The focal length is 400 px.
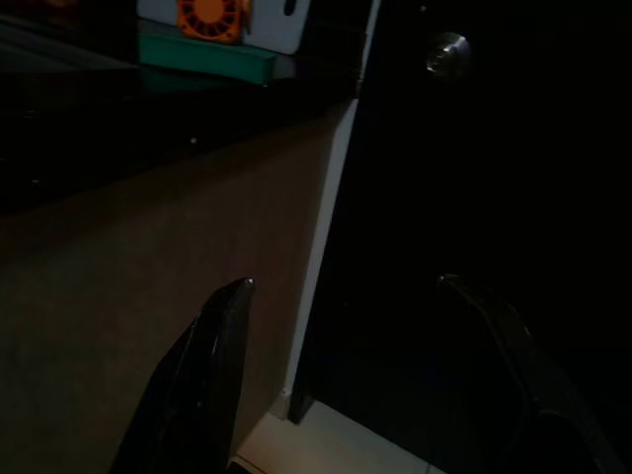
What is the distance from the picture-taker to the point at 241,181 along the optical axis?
49.0cm

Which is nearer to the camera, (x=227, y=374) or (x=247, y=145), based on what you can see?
(x=227, y=374)

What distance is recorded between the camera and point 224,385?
80 mm

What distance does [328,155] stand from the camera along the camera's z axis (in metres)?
0.709

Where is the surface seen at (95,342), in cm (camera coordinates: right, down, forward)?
(-20.8, 10.8, 36.2)

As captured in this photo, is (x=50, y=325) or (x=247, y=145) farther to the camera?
(x=247, y=145)

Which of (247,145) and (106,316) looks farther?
(247,145)

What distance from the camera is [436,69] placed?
0.603 metres

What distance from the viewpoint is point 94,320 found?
0.353m

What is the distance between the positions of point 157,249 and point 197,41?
20.1cm

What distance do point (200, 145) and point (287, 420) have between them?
822mm

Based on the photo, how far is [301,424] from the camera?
3.207 ft

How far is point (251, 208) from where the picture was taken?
1.752 ft

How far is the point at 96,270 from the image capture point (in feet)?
1.095

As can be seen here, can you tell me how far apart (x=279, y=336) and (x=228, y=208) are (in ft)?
1.379

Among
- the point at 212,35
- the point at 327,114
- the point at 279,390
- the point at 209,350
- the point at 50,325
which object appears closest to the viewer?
the point at 209,350

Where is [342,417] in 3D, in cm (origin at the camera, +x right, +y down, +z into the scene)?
(5.7, 49.4, 101.2)

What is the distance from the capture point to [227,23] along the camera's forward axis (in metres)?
0.417

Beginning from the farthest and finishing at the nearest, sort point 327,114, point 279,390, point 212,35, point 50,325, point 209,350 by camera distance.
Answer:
point 279,390 > point 327,114 > point 212,35 > point 50,325 > point 209,350

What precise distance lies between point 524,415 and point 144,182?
0.344 m

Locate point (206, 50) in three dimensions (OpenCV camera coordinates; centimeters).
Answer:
(-10.5, -16.2, 36.8)

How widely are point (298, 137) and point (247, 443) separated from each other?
0.728 m

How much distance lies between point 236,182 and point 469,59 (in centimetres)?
38.5
